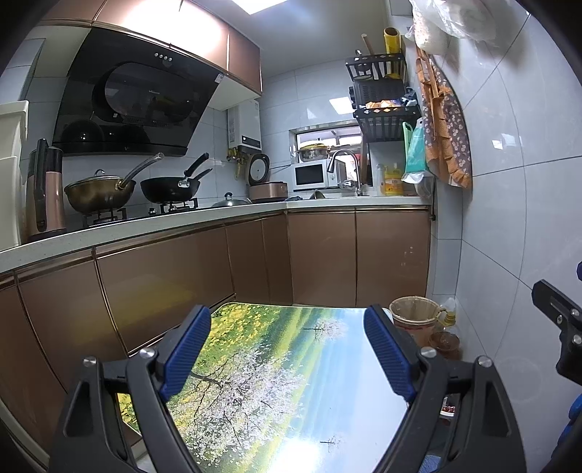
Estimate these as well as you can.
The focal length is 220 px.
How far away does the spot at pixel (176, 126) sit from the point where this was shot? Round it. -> Approximately 106 centimetres.
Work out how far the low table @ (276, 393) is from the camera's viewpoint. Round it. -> Approximately 37 centimetres.
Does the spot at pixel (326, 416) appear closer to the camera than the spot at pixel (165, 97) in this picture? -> Yep.
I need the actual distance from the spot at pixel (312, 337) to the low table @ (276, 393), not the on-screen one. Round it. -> Approximately 21 centimetres.
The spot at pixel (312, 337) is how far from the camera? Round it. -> Approximately 55 centimetres.
